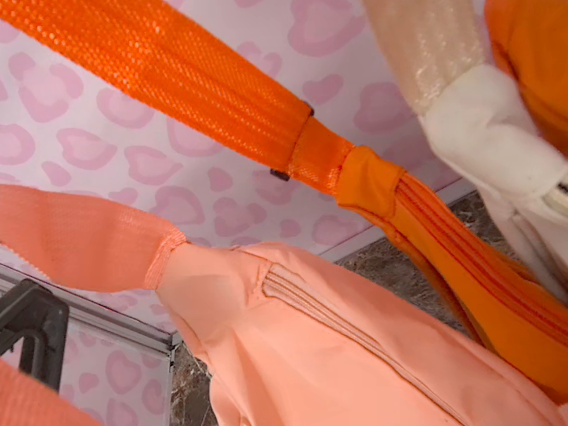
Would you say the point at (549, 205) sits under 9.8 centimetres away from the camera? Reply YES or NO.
NO
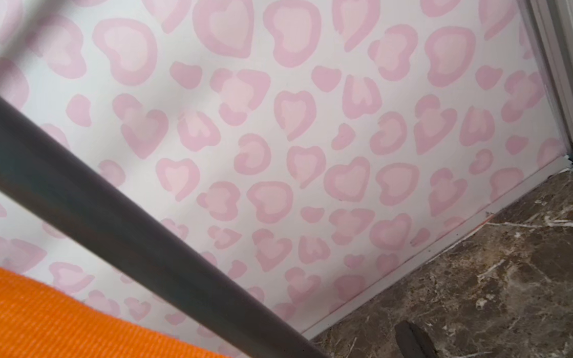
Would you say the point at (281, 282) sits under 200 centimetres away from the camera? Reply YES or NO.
YES
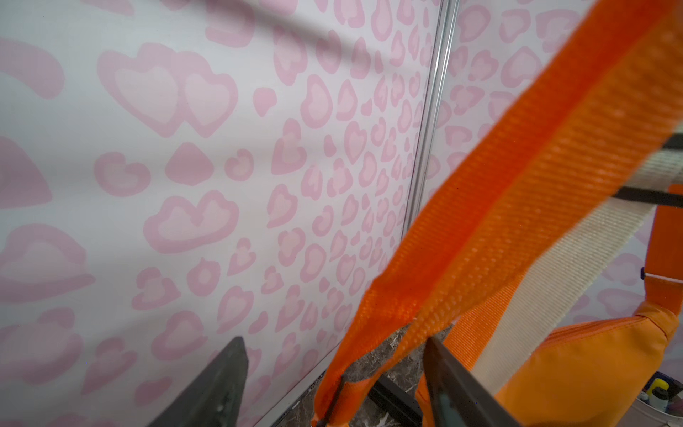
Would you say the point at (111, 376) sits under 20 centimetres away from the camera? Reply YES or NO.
NO
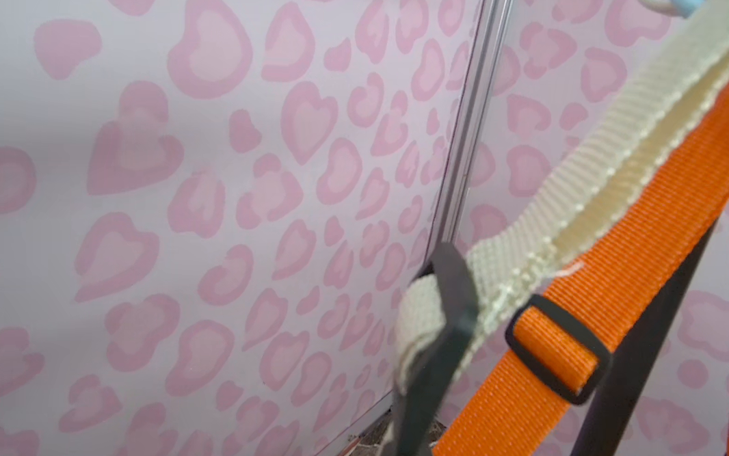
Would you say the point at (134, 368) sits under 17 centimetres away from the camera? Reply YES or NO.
NO
